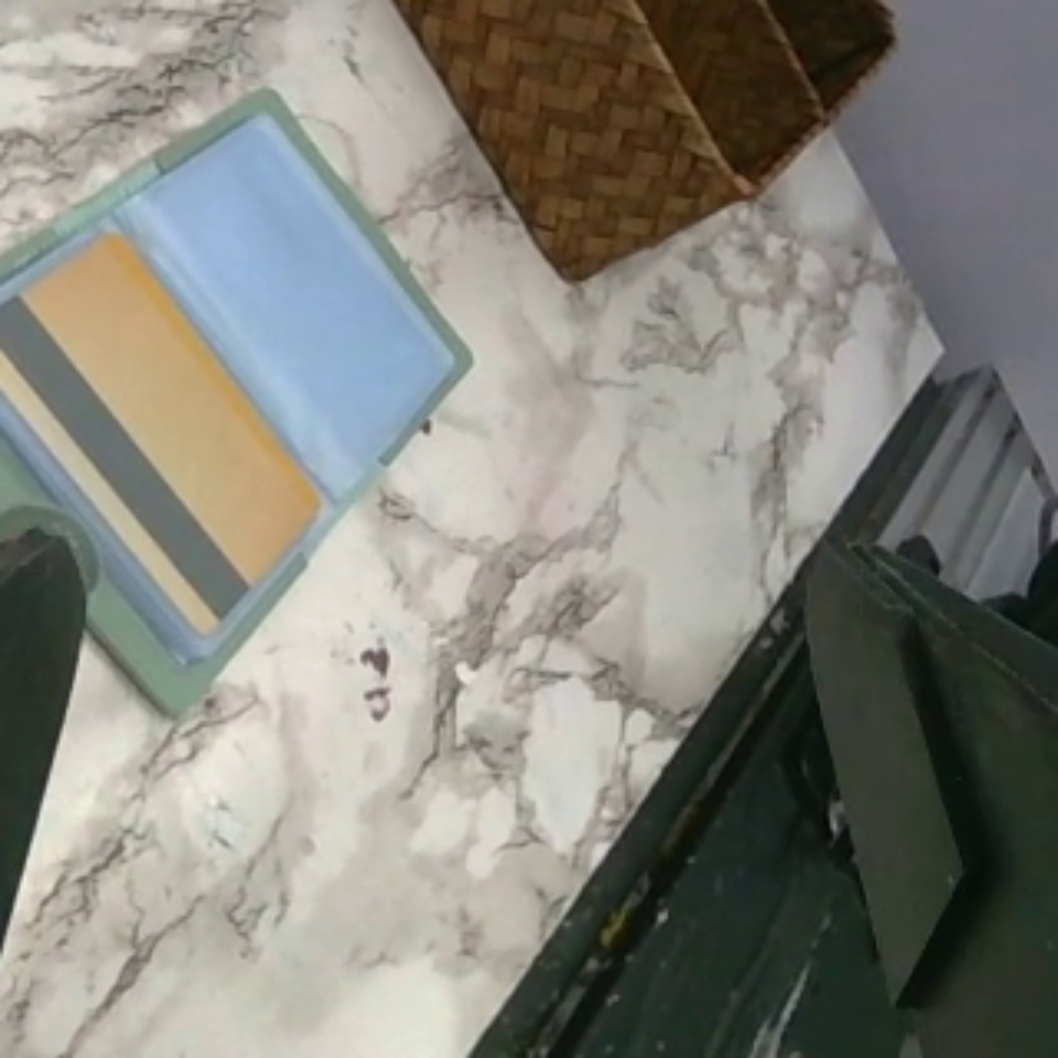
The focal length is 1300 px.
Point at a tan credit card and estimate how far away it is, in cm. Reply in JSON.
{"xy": [97, 358], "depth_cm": 30.0}
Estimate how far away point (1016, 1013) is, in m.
0.095
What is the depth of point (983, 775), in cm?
10.1
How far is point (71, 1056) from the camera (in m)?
0.249
